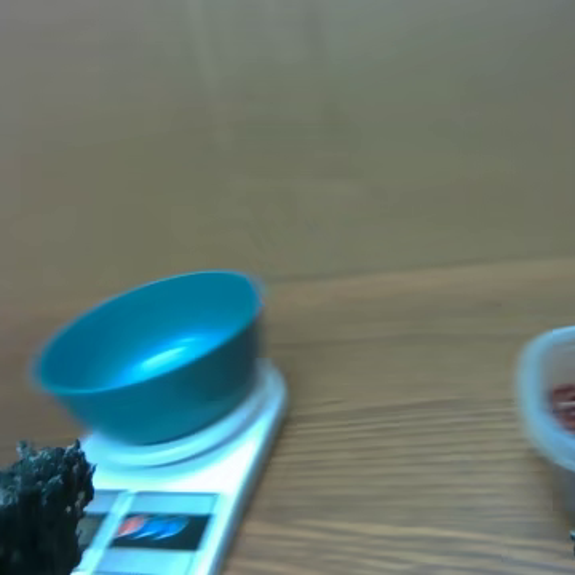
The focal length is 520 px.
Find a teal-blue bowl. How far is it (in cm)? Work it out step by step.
Pixel: (176, 384)
Edges: (61, 402), (261, 322)
Size in pixels = √((261 - 61)² + (402 - 322)²) = 215 px
True size ≈ 13.5 cm
Distance = focal length · true size / size in pixels = 520 · 13.5 / 215 = 32.7 cm
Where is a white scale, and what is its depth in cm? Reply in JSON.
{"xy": [158, 527], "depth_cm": 31.6}
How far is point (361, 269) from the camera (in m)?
0.650
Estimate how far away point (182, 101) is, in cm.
61.4
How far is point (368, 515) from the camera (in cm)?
31.7
